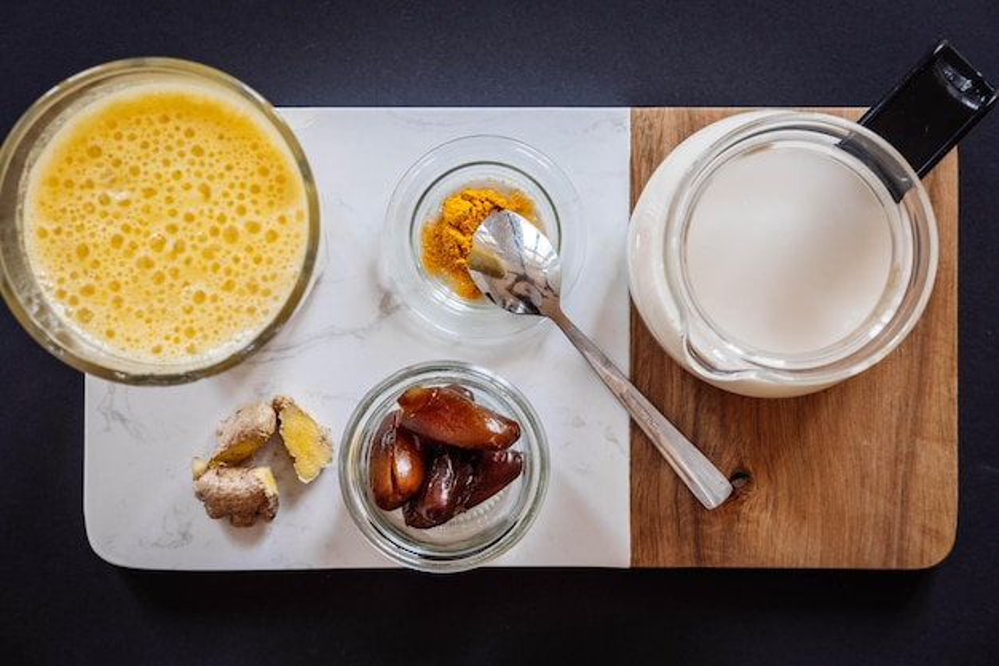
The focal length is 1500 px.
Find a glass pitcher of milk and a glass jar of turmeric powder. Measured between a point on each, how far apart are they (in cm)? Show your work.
Glass pitcher of milk: at (798, 233), depth ≈ 52.7 cm
Glass jar of turmeric powder: at (458, 214), depth ≈ 56.7 cm
Gap in the image plane ≈ 12.1 cm
Depth gap = 56.7 − 52.7 = 4.0 cm
Distance = √(gap in the image plane² + depth gap²) = √(12.1² + 4.0²) = 12.7 cm
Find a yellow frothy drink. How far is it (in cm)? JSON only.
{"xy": [168, 222], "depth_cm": 51.6}
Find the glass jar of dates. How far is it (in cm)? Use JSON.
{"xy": [449, 462], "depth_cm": 53.9}
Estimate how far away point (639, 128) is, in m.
0.579
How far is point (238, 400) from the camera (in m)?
0.581
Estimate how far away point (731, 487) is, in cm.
57.4
